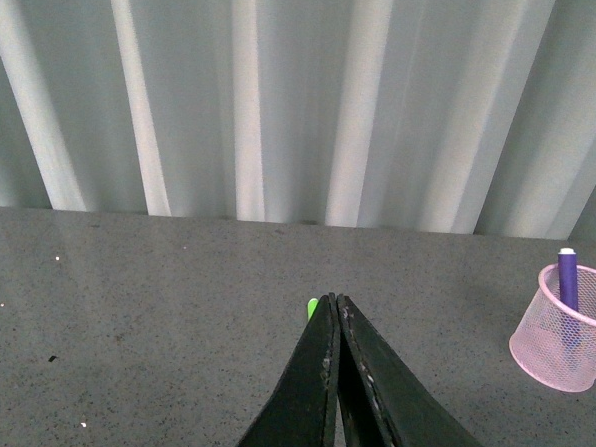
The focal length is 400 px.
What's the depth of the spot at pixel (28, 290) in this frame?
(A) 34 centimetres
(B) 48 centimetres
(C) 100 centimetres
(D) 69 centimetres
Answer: (B) 48 centimetres
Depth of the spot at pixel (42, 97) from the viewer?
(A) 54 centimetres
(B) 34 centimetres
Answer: (A) 54 centimetres
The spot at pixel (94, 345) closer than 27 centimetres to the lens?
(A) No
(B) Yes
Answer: (A) No
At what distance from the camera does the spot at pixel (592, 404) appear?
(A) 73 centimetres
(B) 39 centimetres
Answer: (B) 39 centimetres
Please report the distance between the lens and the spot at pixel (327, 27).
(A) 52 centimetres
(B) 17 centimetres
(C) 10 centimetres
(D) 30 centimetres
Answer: (A) 52 centimetres
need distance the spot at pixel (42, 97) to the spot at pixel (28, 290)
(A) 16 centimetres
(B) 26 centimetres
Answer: (B) 26 centimetres
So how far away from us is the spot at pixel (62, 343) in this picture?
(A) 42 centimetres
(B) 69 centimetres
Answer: (A) 42 centimetres
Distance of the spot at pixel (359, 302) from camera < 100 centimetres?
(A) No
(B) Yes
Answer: (B) Yes
